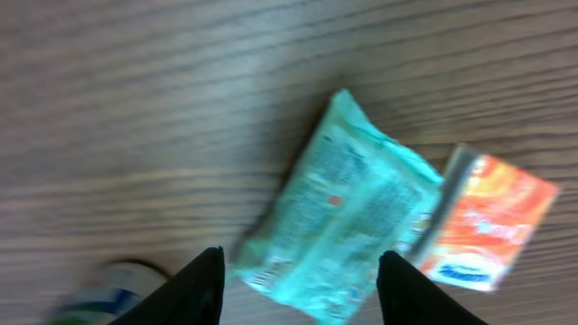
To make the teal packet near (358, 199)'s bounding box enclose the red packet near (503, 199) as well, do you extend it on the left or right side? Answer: Right.
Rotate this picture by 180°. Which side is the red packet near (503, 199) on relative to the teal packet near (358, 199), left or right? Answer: Left.
